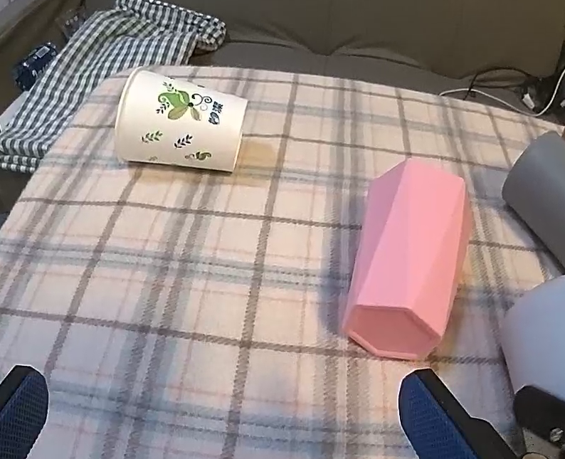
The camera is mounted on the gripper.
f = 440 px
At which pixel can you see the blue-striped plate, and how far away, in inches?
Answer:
I'd need a view that shows the blue-striped plate, and this one doesn't.
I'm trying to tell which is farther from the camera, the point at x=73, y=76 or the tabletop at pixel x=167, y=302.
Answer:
the point at x=73, y=76
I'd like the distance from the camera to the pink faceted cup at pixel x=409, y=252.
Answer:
8.1 inches
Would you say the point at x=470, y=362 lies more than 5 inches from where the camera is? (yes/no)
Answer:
yes
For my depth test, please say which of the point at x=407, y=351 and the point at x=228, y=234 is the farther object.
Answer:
the point at x=228, y=234
